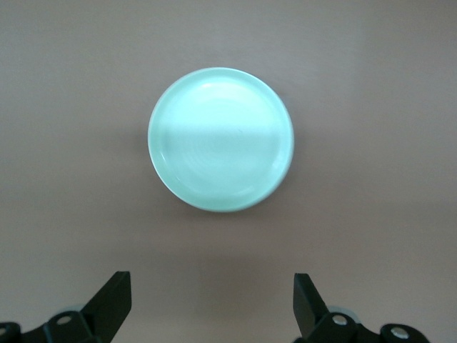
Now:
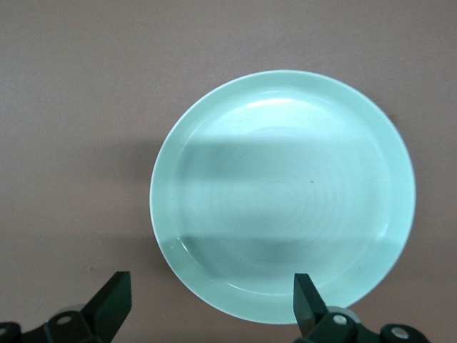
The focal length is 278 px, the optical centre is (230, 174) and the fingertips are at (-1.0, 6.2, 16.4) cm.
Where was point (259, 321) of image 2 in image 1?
[222, 209]
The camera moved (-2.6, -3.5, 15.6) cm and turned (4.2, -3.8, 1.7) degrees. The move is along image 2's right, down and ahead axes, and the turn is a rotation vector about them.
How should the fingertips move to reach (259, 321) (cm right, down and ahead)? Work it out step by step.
Same point in image 1: (222, 209)
Lens distortion: small
With the camera's turn undone = (222, 209) rotated by (-4.2, 3.8, -1.7) degrees = (242, 230)
Parallax in y = 230 - 321 = -91 px
Pixels from centre = 230 - 174 = 56 px
Depth = (focal length × move down - pixels from centre × move ahead) / parallax = (278 × (-3.5) - 56 × 15.6) / (-91) = (-973 - 873.6) / (-91) = -1846.6 / (-91) = 20.3 cm
Right of the camera ≈ 2.1 cm
Down from the camera ≈ 10.9 cm
Offset = (right, down, depth) - fingertips = (2.1, 10.9, 20.3) - (-1.0, 6.2, 16.4) = (3.1, 4.7, 3.9) cm
Between the fingers? no
